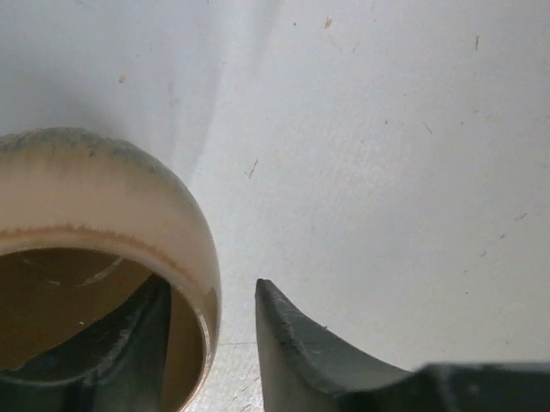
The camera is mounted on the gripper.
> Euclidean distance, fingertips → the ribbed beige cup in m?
The fingertips are 0.067 m from the ribbed beige cup.
